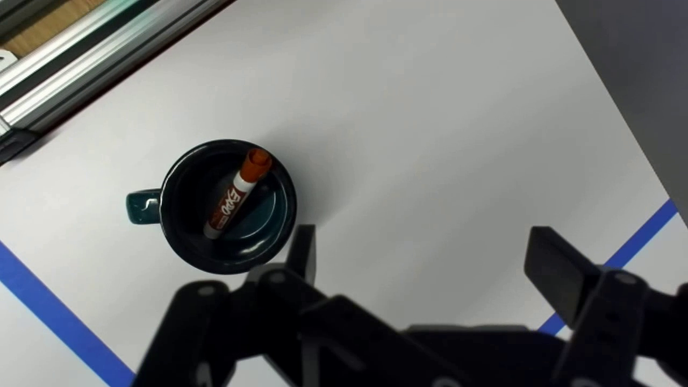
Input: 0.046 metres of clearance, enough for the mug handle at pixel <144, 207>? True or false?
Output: true
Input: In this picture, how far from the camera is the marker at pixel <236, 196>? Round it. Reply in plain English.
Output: Roughly 0.32 metres from the viewpoint.
